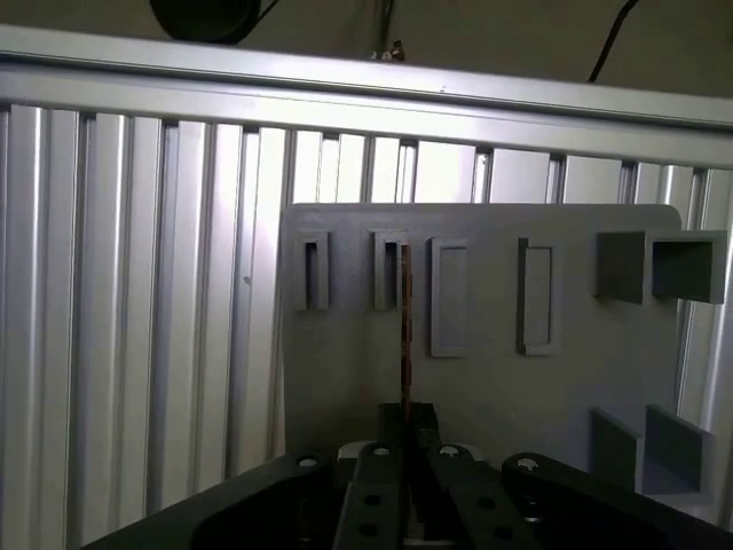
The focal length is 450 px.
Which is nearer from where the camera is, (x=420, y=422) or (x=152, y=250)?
(x=420, y=422)

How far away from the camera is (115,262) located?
22.5 centimetres

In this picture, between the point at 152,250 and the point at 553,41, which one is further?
the point at 553,41

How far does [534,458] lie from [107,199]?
8.68 inches

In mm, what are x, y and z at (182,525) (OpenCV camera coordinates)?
(-33, 44, 81)

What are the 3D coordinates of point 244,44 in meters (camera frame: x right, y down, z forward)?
(-0.268, -0.515, 0.981)

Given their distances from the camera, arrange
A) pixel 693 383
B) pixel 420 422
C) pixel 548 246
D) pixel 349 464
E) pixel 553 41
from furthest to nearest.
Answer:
1. pixel 553 41
2. pixel 693 383
3. pixel 548 246
4. pixel 420 422
5. pixel 349 464

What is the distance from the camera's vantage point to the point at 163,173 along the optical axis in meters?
0.226

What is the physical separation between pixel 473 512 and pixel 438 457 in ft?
0.098

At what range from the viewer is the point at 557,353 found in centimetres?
23.3

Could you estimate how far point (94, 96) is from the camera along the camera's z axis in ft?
0.717

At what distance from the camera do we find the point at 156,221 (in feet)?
0.740

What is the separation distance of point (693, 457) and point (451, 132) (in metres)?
0.193

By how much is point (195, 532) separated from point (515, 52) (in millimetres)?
1113

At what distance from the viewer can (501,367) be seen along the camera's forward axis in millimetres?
232

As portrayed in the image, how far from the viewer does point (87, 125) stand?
8.82 inches

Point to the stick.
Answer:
(404, 332)

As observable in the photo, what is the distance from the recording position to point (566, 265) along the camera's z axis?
23.0 centimetres
